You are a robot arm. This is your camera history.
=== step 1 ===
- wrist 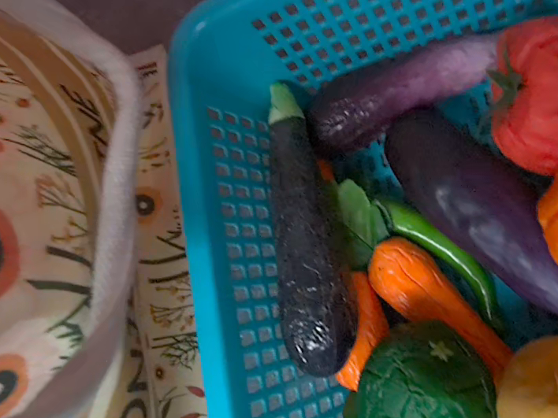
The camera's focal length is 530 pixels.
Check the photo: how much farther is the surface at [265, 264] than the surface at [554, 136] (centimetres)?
6.6
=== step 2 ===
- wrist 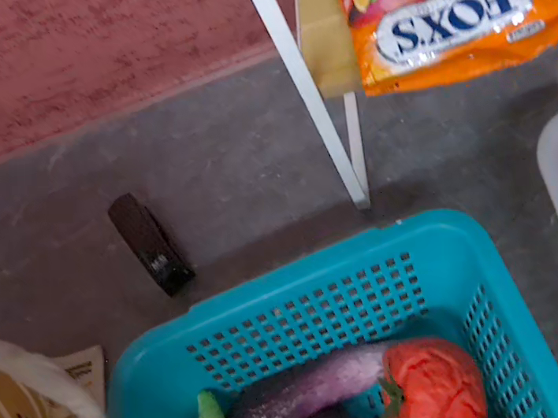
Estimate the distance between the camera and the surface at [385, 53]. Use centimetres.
30.6
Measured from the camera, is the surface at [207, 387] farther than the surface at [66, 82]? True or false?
False.
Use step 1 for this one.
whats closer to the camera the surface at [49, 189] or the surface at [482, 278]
surface at [49, 189]
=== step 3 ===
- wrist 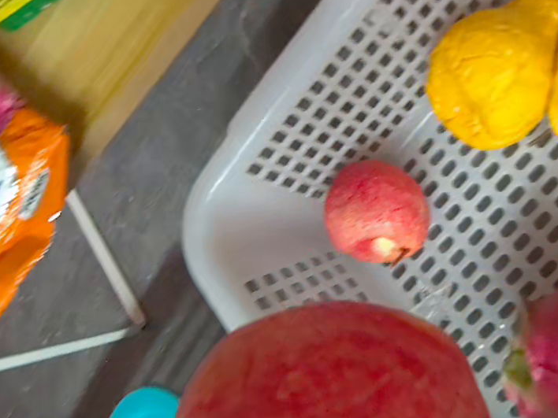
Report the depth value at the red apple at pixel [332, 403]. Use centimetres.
8.0
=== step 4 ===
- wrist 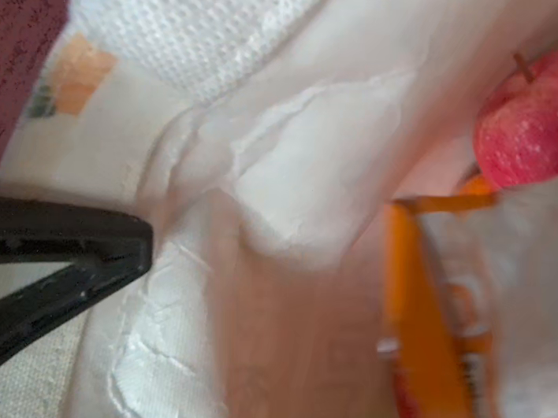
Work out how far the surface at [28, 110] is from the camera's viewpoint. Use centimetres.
10.9
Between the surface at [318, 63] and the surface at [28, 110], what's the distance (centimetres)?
5.8
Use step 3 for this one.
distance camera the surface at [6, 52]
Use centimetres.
26.8
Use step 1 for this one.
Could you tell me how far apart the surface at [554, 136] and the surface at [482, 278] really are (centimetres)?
8.9
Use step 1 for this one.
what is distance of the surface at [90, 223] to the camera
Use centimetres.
24.2
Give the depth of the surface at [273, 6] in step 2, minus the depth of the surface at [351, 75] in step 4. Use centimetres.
16.7
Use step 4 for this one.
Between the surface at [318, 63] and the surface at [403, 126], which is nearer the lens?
surface at [318, 63]
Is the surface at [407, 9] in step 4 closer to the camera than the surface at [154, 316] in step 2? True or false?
True.
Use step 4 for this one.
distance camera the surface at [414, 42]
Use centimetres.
11.4
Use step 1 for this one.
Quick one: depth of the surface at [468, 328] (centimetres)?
28.4
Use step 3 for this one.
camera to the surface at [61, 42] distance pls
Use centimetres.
24.8
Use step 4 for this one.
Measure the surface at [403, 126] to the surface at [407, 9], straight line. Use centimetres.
4.1
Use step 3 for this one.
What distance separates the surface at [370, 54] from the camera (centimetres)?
26.3
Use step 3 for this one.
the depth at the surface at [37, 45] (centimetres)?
25.7
